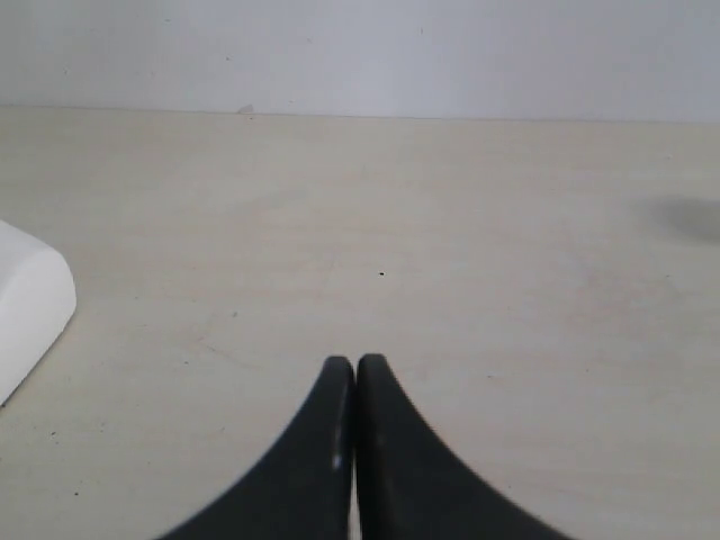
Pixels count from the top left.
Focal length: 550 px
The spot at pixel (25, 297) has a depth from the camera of 34.6 centimetres.
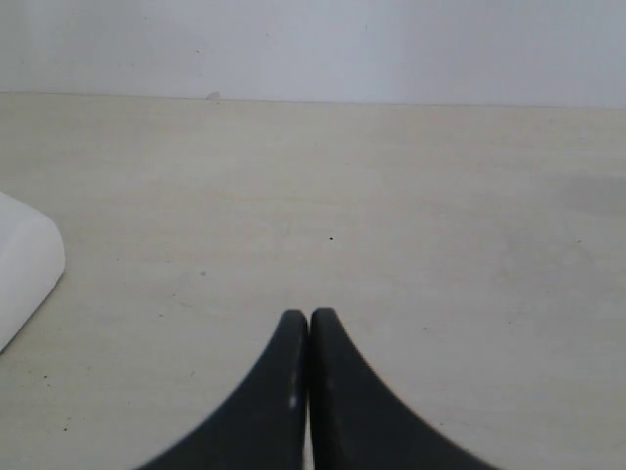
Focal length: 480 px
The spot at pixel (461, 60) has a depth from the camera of 64.2 centimetres.
